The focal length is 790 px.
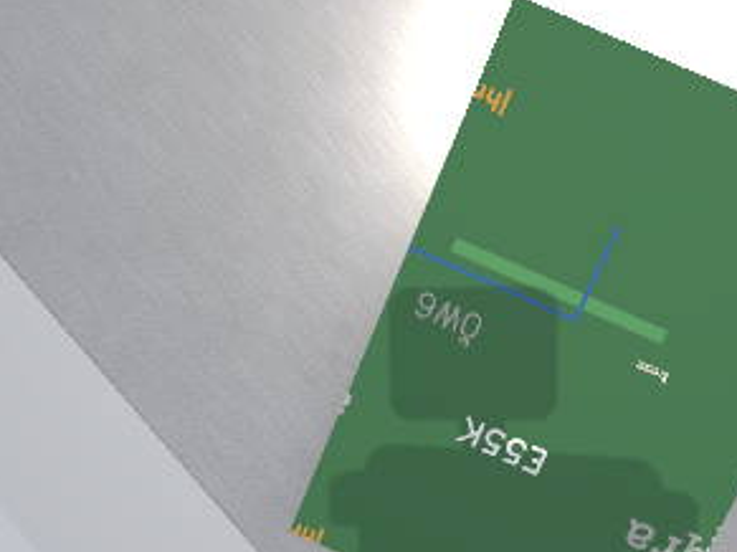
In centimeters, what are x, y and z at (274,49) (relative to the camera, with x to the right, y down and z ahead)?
(-3.6, -9.1, 33.1)

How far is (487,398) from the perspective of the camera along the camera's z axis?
319 millimetres

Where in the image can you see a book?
(591,338)

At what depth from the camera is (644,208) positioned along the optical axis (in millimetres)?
297

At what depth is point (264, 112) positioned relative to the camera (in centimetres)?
33.5

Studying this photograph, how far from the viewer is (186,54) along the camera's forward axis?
33.9 centimetres

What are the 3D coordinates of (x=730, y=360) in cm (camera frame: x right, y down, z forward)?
(14.4, 3.4, 29.6)

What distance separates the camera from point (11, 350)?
134.8 cm

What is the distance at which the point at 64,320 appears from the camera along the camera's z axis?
1.195 feet

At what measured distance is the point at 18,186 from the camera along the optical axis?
0.361 m

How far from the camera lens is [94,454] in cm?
134.0
